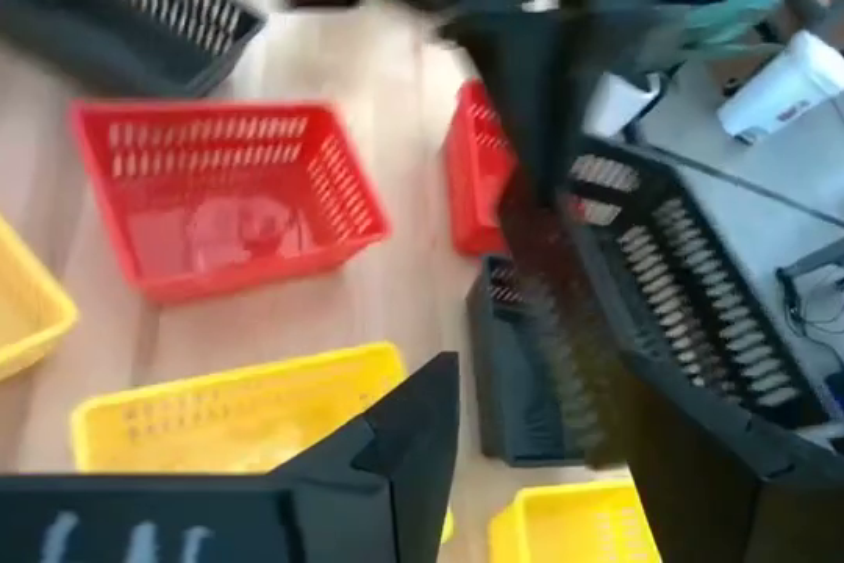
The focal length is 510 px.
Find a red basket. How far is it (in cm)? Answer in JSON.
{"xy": [239, 205], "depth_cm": 34.5}
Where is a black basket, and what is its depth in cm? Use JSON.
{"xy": [143, 47], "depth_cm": 36.2}
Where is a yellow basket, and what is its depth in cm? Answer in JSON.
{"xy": [32, 313], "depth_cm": 24.5}
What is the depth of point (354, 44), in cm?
47.6
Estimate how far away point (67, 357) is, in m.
0.259
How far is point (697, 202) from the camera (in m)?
0.270
